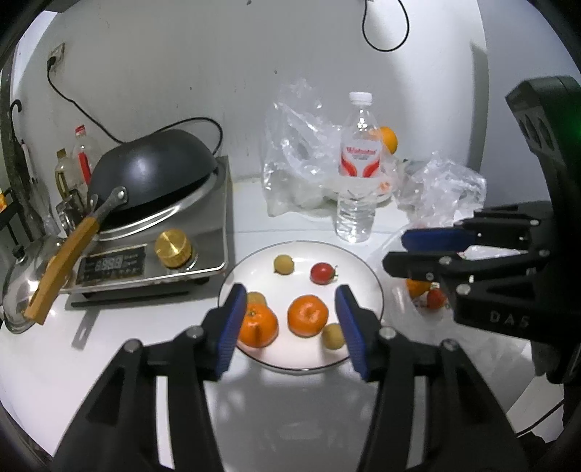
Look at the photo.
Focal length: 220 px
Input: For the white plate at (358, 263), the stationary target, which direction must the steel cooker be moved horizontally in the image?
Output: Right.
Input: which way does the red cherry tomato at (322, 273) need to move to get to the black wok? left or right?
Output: Left.
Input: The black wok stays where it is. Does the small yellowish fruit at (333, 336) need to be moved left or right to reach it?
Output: Left.
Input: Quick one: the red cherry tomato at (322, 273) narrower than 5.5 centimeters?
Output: Yes.
